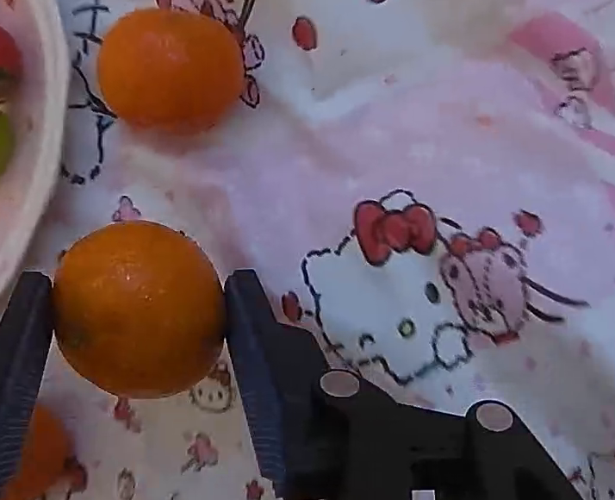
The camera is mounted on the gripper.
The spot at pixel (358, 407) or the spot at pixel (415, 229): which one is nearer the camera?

spot at pixel (358, 407)

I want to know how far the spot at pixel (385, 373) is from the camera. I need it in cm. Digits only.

13.9

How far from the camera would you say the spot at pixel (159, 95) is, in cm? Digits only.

13.9

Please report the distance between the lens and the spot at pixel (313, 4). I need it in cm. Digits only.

14.7

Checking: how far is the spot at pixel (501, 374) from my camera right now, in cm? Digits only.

13.3

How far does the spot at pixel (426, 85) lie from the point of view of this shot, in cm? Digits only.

14.8

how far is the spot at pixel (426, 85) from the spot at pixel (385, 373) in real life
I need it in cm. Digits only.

8.0

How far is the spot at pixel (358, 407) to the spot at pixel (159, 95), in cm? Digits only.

10.2

